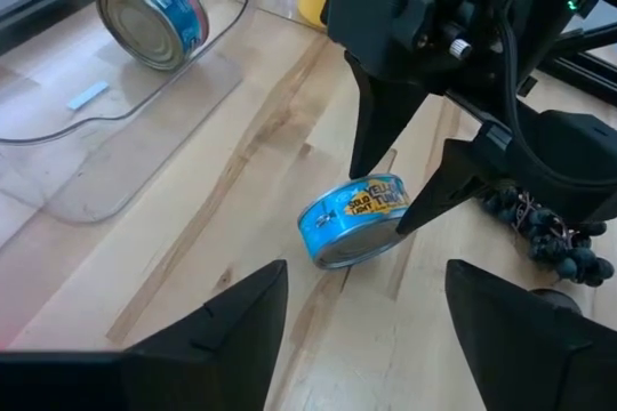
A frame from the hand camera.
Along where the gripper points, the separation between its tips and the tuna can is 12.2cm.
